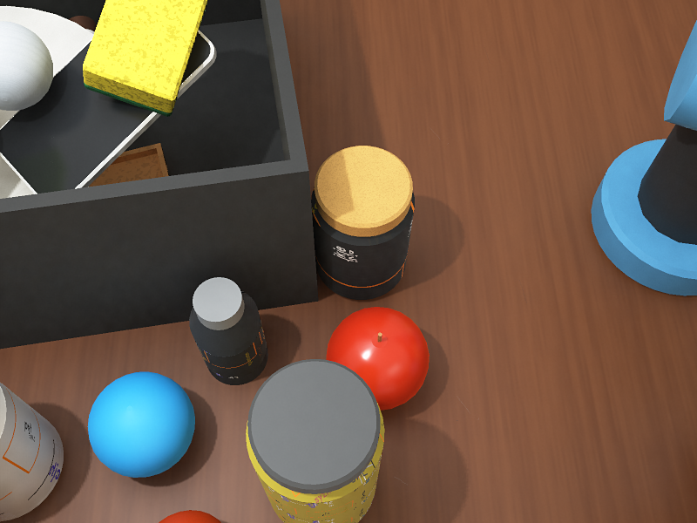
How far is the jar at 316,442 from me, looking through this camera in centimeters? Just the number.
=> 37.2
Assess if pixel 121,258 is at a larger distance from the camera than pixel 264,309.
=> no
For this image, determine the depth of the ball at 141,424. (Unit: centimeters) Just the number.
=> 45.6
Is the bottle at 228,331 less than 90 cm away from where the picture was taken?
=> yes
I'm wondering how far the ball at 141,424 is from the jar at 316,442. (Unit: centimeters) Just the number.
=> 13.8
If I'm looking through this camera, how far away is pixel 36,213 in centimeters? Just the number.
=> 40.9
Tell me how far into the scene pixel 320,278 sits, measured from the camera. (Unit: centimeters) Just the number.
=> 57.5
